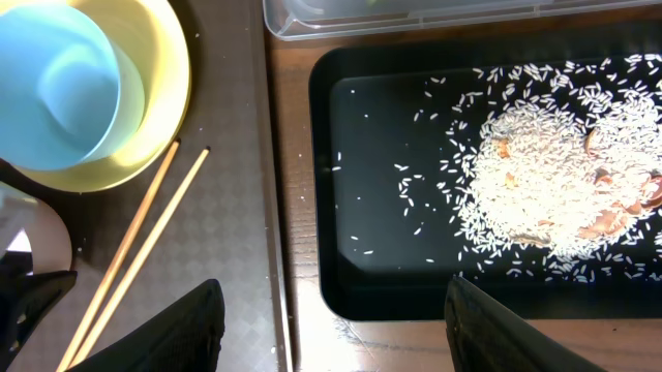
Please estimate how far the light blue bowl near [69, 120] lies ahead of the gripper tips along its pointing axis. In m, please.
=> 0.209 metres.
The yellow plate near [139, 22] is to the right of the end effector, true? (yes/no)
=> No.
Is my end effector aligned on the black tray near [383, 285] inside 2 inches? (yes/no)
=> No.
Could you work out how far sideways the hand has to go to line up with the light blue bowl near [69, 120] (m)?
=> Left: 0.223 metres.
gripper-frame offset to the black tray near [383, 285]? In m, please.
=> Right: 0.043 metres, down: 0.113 metres, forward: 0.138 metres.
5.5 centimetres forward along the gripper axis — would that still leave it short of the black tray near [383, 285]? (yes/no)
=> Yes.
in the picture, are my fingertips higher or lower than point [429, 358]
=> Higher.
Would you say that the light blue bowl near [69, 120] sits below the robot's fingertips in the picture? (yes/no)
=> No.
